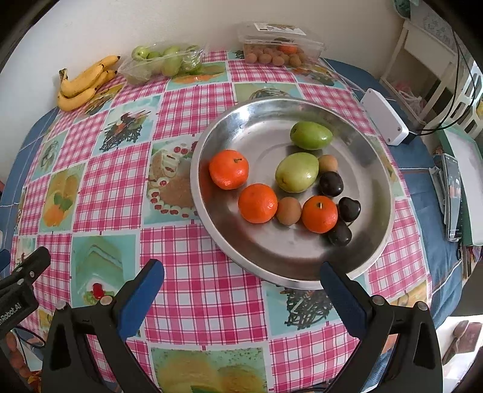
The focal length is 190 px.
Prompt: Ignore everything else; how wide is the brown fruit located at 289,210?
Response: 2.3 centimetres

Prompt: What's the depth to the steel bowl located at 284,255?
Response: 16.7 centimetres

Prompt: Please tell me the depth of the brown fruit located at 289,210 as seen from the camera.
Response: 16.4 centimetres

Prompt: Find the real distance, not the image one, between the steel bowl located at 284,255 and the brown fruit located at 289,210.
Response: 4.3 centimetres

